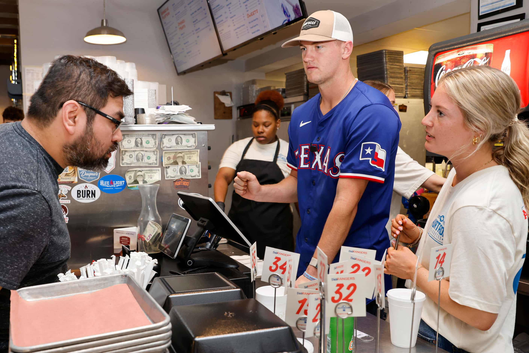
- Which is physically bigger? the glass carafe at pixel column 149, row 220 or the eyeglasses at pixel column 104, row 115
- The glass carafe
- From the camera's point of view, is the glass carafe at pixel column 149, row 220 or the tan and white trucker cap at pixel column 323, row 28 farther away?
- The glass carafe
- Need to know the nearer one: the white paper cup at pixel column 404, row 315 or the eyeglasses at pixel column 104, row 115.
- The white paper cup
